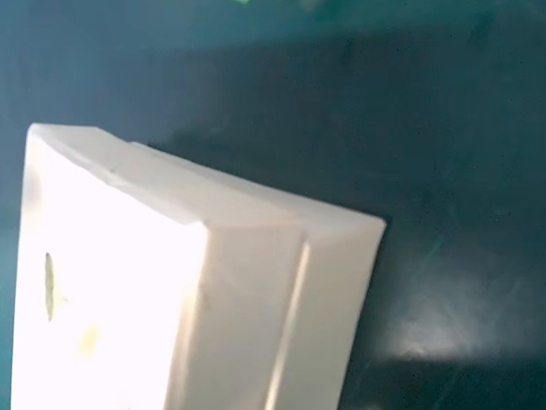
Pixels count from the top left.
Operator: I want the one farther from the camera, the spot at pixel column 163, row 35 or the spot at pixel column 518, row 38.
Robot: the spot at pixel column 163, row 35
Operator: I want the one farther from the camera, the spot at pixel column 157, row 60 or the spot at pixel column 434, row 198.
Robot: the spot at pixel column 157, row 60
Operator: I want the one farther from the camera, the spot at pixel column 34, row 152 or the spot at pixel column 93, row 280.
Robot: the spot at pixel column 34, row 152
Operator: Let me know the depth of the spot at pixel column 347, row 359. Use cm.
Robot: 10.6 centimetres
